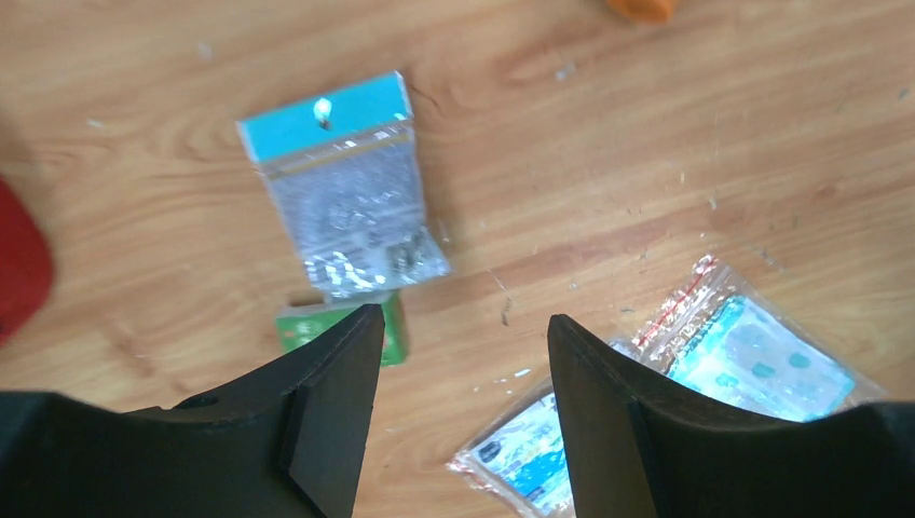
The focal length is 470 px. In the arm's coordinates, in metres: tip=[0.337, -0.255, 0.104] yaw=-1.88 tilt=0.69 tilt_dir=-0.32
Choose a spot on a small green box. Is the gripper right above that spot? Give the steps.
Small green box: pixel (303, 321)
Where the gripper would land: (464, 269)
Error right in the image ~ -0.077 m
Error up in the image ~ -0.023 m
Image right, in the arm's axes = (cos(yaw), sin(yaw)) = (cos(-1.88), sin(-1.88)) = (-0.304, -0.953)
Image up, in the arm's axes = (-sin(yaw), cos(yaw)) = (0.953, -0.304)
Move = error right * image right + error up * image up = -0.077 * (-0.304, -0.953) + (-0.023) * (0.953, -0.304) = (0.001, 0.080) m
New position = tip + move = (0.337, -0.255) + (0.001, 0.080) = (0.338, -0.175) m
Length of the move = sqrt(0.001**2 + 0.080**2) = 0.080 m
Lined up (within 0.02 m)? 0.080 >= 0.02, so no
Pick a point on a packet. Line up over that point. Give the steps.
Packet: pixel (725, 345)
Where the gripper would land: (464, 269)
Error right in the image ~ 0.137 m
Error up in the image ~ -0.038 m
Image right, in the arm's axes = (cos(yaw), sin(yaw)) = (cos(-1.88), sin(-1.88)) = (-0.304, -0.953)
Image up, in the arm's axes = (-sin(yaw), cos(yaw)) = (0.953, -0.304)
Move = error right * image right + error up * image up = 0.137 * (-0.304, -0.953) + (-0.038) * (0.953, -0.304) = (-0.078, -0.119) m
New position = tip + move = (0.337, -0.255) + (-0.078, -0.119) = (0.259, -0.374) m
Length of the move = sqrt((-0.078)**2 + (-0.119)**2) = 0.142 m
Lined up to begin with (within 0.02 m)? 0.142 >= 0.02, so no
